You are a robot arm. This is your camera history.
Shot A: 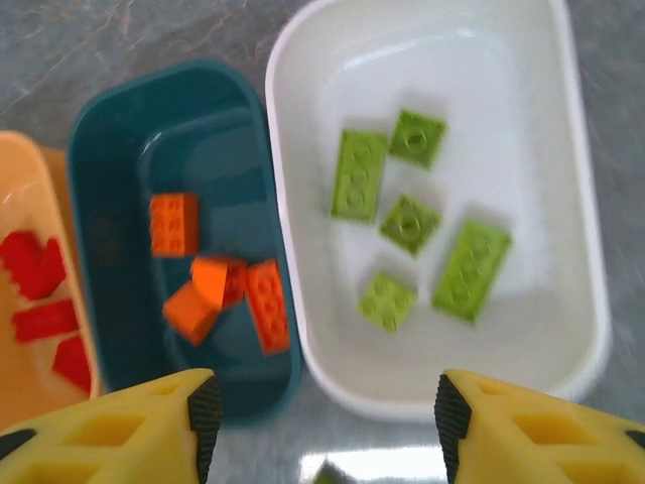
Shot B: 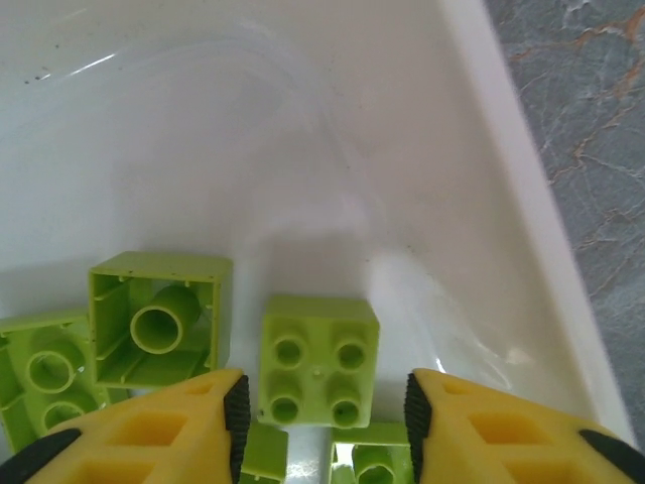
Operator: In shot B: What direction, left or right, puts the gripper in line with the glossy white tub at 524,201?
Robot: right
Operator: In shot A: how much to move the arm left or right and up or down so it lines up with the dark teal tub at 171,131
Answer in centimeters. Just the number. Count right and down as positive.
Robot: (-13.1, -0.9)
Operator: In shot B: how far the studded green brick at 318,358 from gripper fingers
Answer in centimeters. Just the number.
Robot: 1.3
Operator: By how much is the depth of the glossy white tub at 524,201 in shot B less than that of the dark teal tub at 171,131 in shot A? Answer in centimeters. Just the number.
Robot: 20.6
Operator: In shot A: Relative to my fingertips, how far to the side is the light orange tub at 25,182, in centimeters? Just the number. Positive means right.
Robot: -29.4
